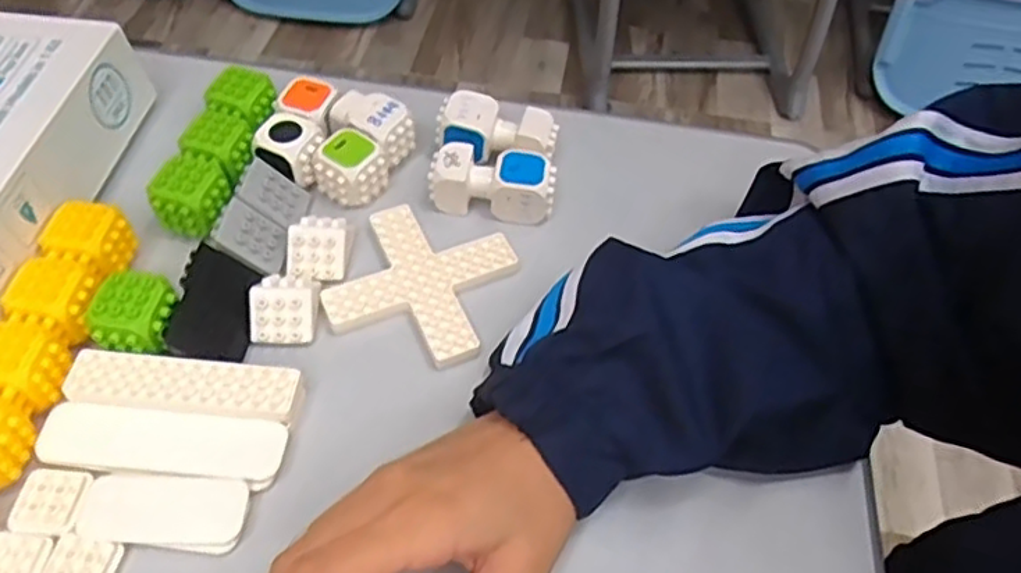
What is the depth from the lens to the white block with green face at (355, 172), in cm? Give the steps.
Opposite edges: (351, 128), (351, 207)
True span across the line of sight ≈ 4.5 cm
Span in the image = 207 - 128 = 79 px
Focal length ≈ 770 px
Depth = focal length · true span / span in the image = 770 · 4.5 / 79 = 43.9 cm
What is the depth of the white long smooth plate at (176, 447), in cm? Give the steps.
Opposite edges: (39, 432), (283, 455)
True span across the line of sight ≈ 10.8 cm
Span in the image = √((283 - 39)² + (455 - 432)²) = 245 px
Depth = focal length · true span / span in the image = 770 · 10.8 / 245 = 33.9 cm
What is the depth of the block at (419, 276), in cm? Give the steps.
Opposite edges: (321, 291), (480, 345)
True span across the line of sight ≈ 8.8 cm
Span in the image = √((480 - 321)² + (345 - 291)²) = 168 px
Depth = focal length · true span / span in the image = 770 · 8.8 / 168 = 40.3 cm
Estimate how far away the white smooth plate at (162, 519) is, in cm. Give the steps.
Opposite edges: (78, 505), (245, 520)
True span across the line of sight ≈ 7.0 cm
Span in the image = √((245 - 78)² + (520 - 505)²) = 168 px
Depth = focal length · true span / span in the image = 770 · 7.0 / 168 = 32.1 cm
